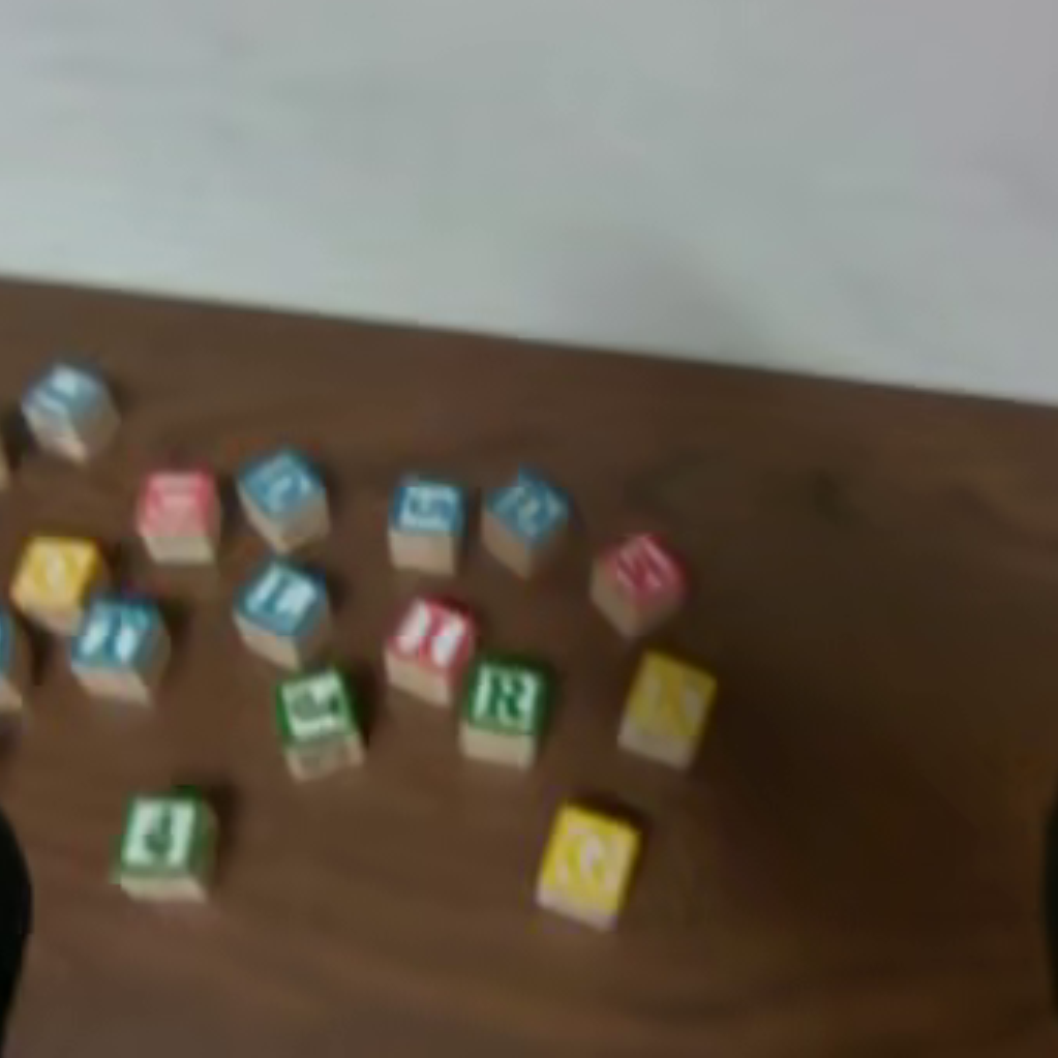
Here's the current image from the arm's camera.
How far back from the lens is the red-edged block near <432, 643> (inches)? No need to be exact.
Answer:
Around 17 inches
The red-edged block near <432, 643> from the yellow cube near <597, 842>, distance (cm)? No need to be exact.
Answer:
Around 10 centimetres
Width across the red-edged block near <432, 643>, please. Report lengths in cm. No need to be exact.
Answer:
Around 3 centimetres
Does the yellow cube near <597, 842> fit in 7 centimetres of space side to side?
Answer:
Yes
